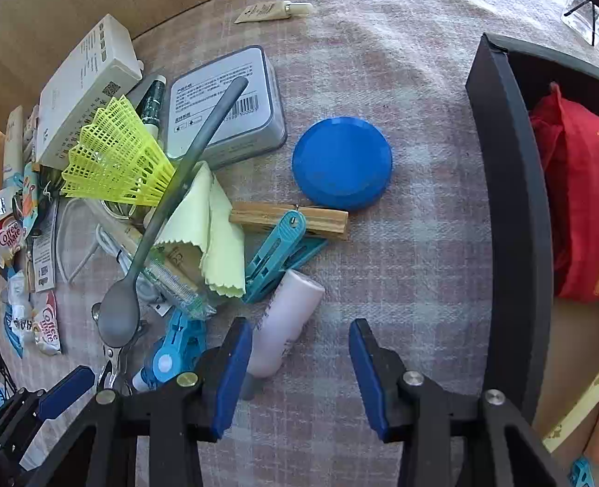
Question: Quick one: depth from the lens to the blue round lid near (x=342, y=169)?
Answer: Roughly 0.130m from the viewpoint.

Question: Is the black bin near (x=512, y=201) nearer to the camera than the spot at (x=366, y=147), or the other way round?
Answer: The black bin near (x=512, y=201) is closer to the camera.

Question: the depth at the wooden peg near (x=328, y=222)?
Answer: It's roughly 0.127m from the lens.

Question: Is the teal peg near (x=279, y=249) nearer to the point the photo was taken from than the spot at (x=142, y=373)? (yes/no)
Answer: yes

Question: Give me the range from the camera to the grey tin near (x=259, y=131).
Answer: It's about 0.134m away.

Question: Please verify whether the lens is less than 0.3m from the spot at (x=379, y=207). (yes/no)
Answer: yes

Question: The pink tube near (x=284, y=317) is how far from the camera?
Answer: Roughly 0.122m from the viewpoint.

